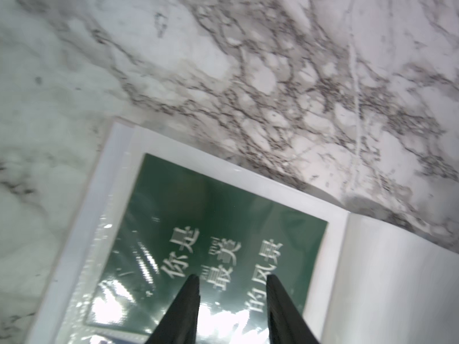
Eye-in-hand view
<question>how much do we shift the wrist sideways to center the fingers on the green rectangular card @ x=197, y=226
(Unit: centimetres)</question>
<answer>left 2.1</answer>
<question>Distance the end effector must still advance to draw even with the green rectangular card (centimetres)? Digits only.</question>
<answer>3.6</answer>
